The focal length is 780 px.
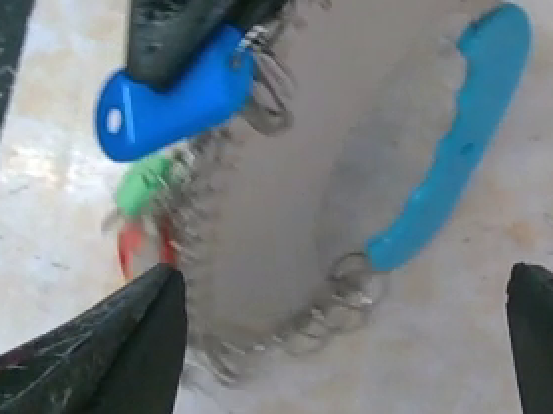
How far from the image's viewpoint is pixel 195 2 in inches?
6.04

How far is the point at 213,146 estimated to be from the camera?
194mm

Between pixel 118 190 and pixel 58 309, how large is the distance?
5.0cm

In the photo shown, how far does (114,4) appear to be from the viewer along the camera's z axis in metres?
0.316

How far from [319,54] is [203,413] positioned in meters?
0.165

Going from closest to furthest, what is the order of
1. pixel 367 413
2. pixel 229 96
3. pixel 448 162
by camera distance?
pixel 229 96
pixel 448 162
pixel 367 413

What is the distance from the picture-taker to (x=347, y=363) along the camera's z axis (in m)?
0.304

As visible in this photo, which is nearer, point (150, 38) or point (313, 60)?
point (150, 38)

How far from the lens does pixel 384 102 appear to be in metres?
0.315

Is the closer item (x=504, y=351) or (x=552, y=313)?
(x=552, y=313)

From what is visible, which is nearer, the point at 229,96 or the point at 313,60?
the point at 229,96

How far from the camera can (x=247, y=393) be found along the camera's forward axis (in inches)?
11.89

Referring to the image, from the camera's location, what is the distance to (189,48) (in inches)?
6.23

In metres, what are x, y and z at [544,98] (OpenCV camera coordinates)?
(0.113, -0.046, 0.317)

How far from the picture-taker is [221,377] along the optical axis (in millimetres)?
301

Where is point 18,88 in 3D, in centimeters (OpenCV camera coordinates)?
(-9.8, -4.6, 31.1)

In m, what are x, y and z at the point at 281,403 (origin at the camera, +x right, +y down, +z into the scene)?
(0.002, 0.075, 0.302)

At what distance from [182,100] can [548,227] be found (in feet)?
0.651

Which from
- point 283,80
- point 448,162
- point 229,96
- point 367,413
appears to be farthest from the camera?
point 367,413

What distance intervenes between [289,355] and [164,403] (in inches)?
6.70

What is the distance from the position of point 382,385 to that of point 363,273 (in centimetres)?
4.4

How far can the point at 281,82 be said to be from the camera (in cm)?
18.5

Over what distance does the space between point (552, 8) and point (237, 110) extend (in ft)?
0.694
